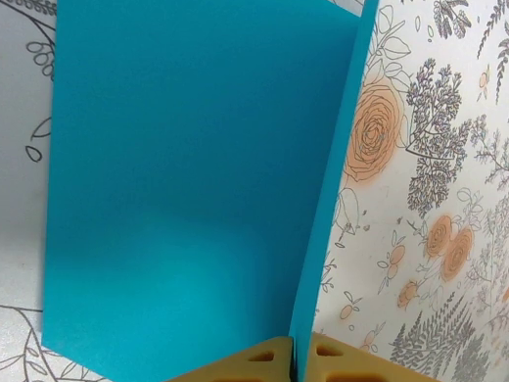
State the lateral offset of the blue paper at pixel (199, 83) with respect to the gripper tips.
A: 0.024 meters right B: 0.024 meters left

B

Should the gripper go up or down in the onboard camera view so it's aimed squarely at the blue paper at pixel (199, 83)?
A: down B: up

B

Camera-to-blue paper at pixel (199, 83) range?
A: 0.147 meters B: 0.096 meters C: 0.063 meters D: 0.225 meters

B

